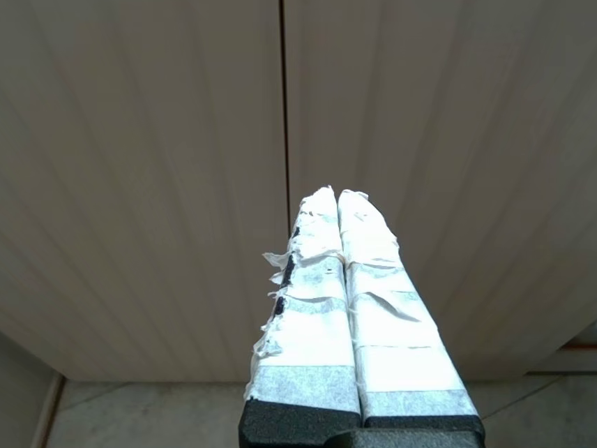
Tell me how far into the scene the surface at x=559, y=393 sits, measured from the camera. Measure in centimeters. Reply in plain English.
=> The distance between the lens and the surface at x=559, y=393 is 84.4 centimetres.
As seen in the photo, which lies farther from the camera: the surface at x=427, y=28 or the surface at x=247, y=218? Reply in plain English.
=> Of the surface at x=427, y=28 and the surface at x=247, y=218, the camera is farther from the surface at x=247, y=218.
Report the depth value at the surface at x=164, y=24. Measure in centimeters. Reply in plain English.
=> The surface at x=164, y=24 has a depth from the camera of 25.4 centimetres.
